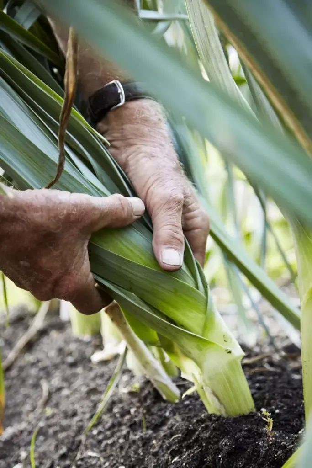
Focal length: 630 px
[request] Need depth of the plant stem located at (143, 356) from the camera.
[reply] Looks like 26.0 inches.
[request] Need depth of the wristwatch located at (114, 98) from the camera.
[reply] Looks like 24.7 inches.
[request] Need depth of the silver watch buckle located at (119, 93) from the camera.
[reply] Looks like 24.6 inches.
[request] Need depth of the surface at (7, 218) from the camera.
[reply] Looks like 19.2 inches.
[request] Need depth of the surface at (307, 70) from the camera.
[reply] Looks like 14.1 inches.
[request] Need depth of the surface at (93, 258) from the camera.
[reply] Looks like 21.7 inches.
